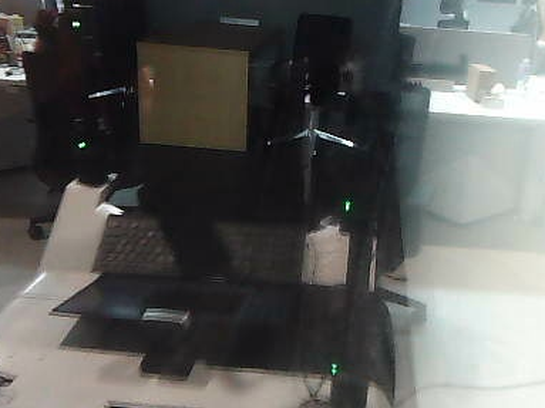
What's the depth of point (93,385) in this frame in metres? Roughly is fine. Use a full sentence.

From the look of it, point (93,385) is 1.1 m from the camera.

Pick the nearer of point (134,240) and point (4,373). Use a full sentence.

For point (134,240) versus point (4,373), closer to the camera is point (4,373).

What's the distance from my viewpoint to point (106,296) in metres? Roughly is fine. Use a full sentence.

Point (106,296) has a depth from the camera of 1.3 m.

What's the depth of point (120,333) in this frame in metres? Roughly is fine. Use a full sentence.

The z-distance from the camera to point (120,333) is 1.2 m.

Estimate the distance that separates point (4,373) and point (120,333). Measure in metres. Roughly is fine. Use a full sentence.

The distance separating point (4,373) and point (120,333) is roughly 0.2 m.

